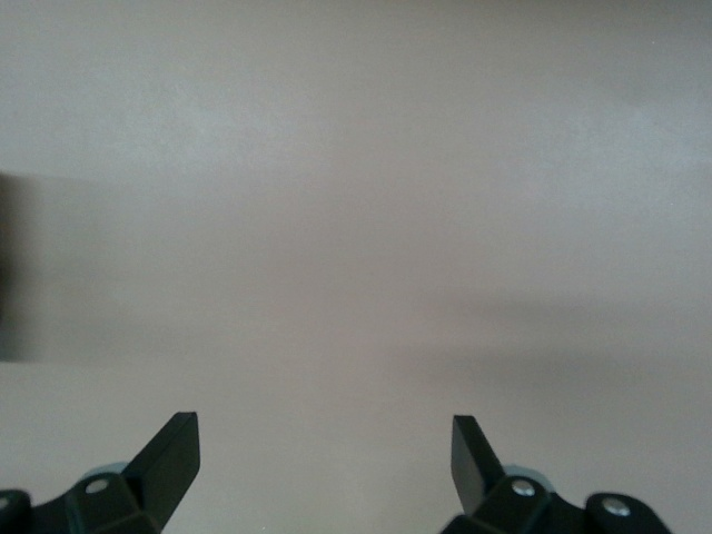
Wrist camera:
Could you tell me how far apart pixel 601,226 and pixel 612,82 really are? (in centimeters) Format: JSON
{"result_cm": 17.2}
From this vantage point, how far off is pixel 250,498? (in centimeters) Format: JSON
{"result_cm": 61.4}
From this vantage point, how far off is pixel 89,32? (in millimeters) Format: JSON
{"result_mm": 517}
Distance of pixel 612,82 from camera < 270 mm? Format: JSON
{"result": false}
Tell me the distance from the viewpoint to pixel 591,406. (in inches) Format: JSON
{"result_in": 22.7}
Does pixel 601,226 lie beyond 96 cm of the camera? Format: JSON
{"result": false}
